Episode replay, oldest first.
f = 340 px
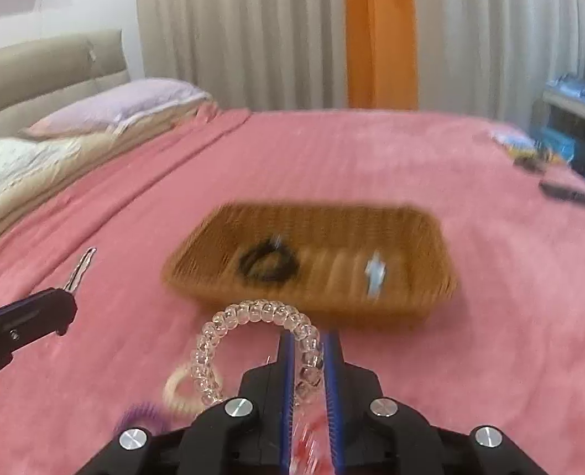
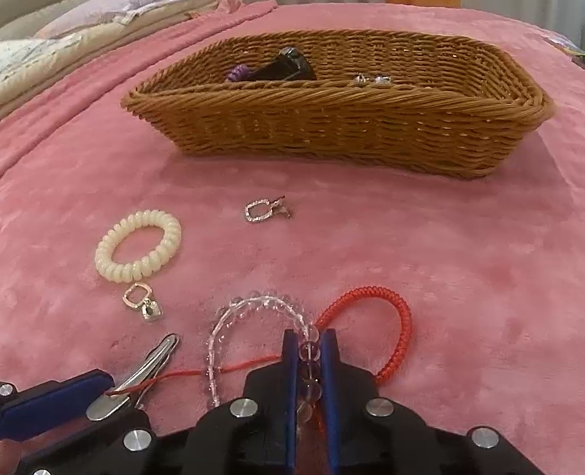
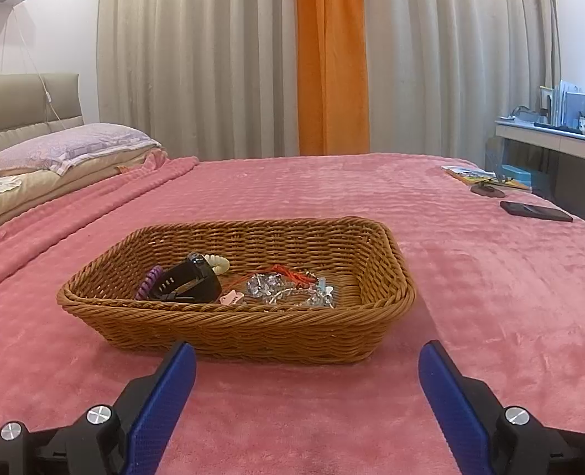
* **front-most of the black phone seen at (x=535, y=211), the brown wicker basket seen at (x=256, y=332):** the brown wicker basket
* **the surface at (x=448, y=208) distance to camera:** 0.61 metres
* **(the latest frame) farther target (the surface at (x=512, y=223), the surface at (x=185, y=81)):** the surface at (x=185, y=81)
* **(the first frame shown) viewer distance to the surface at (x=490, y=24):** 1.49 metres
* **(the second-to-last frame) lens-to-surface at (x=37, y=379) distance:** 0.12 metres
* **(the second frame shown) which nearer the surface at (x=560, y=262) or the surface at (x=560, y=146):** the surface at (x=560, y=262)
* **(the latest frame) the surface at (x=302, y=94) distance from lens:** 1.92 metres
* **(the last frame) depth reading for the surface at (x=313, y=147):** 2.02 metres
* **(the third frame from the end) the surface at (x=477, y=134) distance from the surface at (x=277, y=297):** 1.04 metres
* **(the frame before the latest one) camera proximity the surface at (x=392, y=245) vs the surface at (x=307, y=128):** the surface at (x=392, y=245)
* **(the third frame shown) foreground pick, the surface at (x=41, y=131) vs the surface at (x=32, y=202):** the surface at (x=32, y=202)
